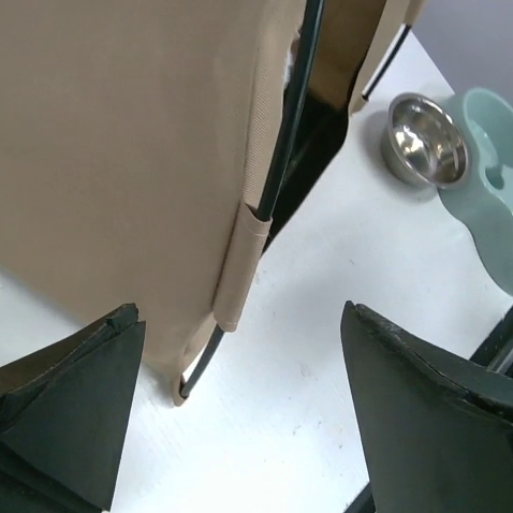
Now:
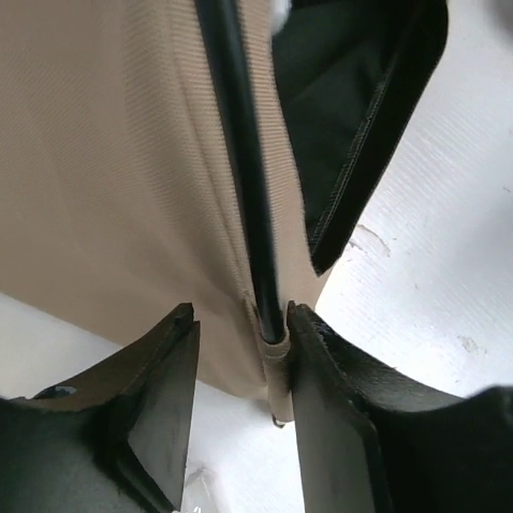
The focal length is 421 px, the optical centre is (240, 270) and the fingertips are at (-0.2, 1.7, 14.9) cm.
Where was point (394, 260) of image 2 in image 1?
[261, 288]
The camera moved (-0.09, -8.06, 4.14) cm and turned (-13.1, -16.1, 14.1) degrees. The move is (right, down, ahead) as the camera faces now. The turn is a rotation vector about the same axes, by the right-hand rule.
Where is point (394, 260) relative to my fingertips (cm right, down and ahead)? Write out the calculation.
In image 1: (261, 288)
Lens distortion: small
Without the rotation = (261, 288) rotated by (13.1, 16.1, -14.1) degrees = (377, 168)
Shift in y = 168 - 260 = -92 px
Pixels from centre = 168 - 270 = -102 px
Depth = (focal length × move down - pixels from centre × move ahead) / shift = (421 × (-8.06) - (-102) × 4.14) / (-92) = (-3393.26 - (-422.28)) / (-92) = -2970.98 / (-92) = 32.3 cm
Right of the camera = (x - centre x) × depth / focal length = (394 - 240) × 32.3 / 421 = 11.8 cm
Down from the camera = (y - centre y) × depth / focal length = (260 - 270) × 32.3 / 421 = -0.8 cm
Offset = (right, down, depth) - fingertips = (11.8, -0.8, 32.3) - (-0.2, 1.7, 14.9) = (12.0, -2.5, 17.4) cm
If I closed now, would that point be between the fingertips? no
